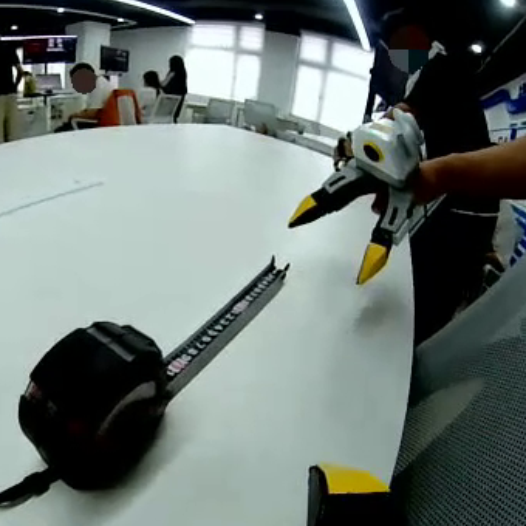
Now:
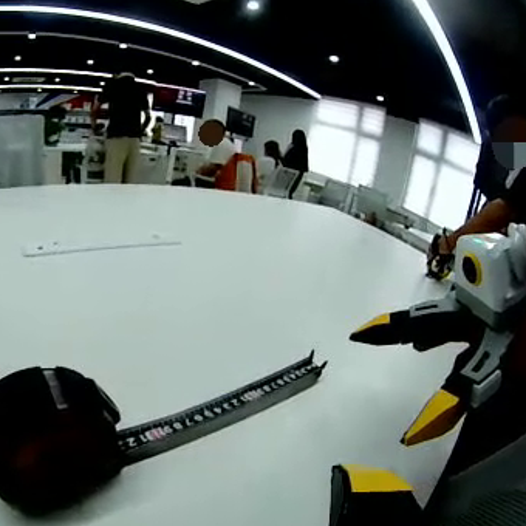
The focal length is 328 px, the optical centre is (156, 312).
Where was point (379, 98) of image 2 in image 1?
[258, 16]
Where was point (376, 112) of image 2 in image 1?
[254, 29]
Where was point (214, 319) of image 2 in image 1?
[171, 247]
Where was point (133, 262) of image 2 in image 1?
[67, 211]
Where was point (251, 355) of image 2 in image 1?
[219, 272]
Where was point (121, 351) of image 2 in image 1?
[101, 299]
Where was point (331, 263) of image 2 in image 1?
[249, 176]
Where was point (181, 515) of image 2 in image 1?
[235, 432]
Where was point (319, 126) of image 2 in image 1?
[195, 49]
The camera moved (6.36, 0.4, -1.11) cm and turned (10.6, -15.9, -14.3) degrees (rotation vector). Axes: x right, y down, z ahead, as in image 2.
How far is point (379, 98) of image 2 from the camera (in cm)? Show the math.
In image 1: (258, 16)
Lens distortion: too large to triangulate
Estimated depth: about 365.3 cm
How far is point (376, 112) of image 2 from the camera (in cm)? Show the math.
In image 1: (254, 29)
Lens distortion: too large to triangulate
Estimated depth: about 386.3 cm
